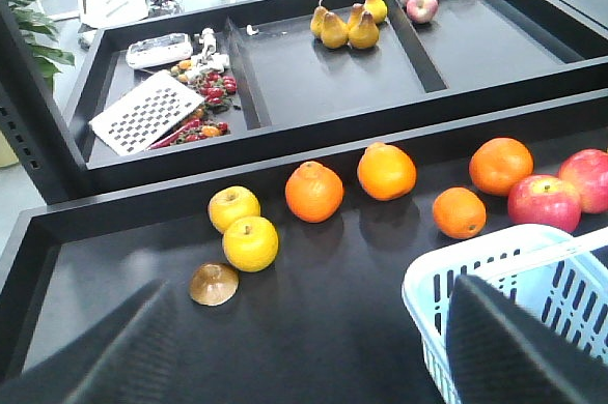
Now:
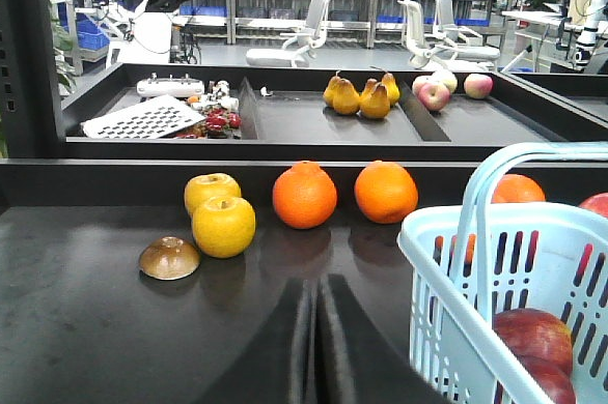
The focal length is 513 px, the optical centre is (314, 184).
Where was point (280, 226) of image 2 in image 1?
[297, 221]
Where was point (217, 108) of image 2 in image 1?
[210, 73]
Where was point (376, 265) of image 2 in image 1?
[387, 254]
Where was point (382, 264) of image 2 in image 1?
[392, 250]
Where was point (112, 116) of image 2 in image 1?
[115, 108]
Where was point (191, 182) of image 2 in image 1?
[213, 202]
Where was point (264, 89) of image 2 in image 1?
[249, 27]
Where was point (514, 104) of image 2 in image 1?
out of view
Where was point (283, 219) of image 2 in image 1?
[300, 217]
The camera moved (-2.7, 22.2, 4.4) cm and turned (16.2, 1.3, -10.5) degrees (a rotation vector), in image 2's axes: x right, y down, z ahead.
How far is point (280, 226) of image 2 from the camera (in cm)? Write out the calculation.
Match in image 1: (297, 221)
Lens distortion: small
Corrected for the turn = (297, 221) rotated by (-16.2, -1.3, 10.5) degrees = (263, 368)
Parallax in y = 368 - 226 = 142 px
Pixels from centre = 368 - 184 = 184 px
Depth = (focal length × move down - pixels from centre × move ahead) / parallax = (513 × 22.2 - 184 × 4.4) / 142 = (11388.6 - 809.6) / 142 = 10579 / 142 = 74.5 cm
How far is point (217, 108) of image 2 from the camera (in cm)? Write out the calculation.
Match in image 1: (210, 73)
Lens distortion: small
Corrected for the turn = (210, 73) rotated by (-16.2, -1.3, 10.5) degrees = (209, 201)
Parallax in y = 201 - 108 = 93 px
Pixels from centre = 201 - 184 = 17 px
Depth = (focal length × move down - pixels from centre × move ahead) / parallax = (513 × 22.2 - 17 × 4.4) / 93 = (11388.6 - 74.8) / 93 = 11313.8 / 93 = 121.7 cm
